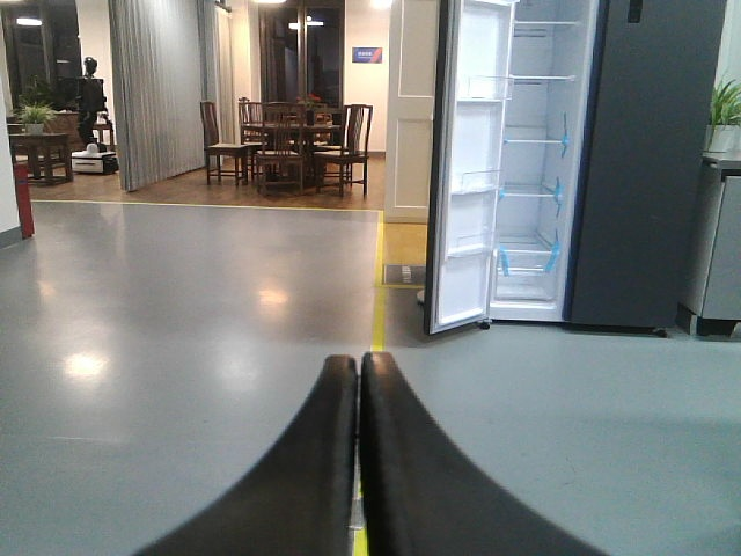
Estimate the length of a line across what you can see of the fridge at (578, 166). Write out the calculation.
Actual size ~ 116.2 cm
Edge pixels: (434, 159), (697, 173)
Apparent size = sqrt((697 - 434)**2 + (173 - 159)**2) = 263 px
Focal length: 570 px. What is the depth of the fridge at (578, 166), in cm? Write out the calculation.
Distance from the camera = focal length * actual size / apparent size = 570 * 116.2 / 263 = 251.8 cm
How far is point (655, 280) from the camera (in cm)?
259.5
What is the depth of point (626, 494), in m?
1.516
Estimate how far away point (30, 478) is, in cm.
154.3
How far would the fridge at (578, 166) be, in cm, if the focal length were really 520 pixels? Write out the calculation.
Distance from the camera = focal length * actual size / apparent size = 520 * 116.2 / 263 = 229.7 cm
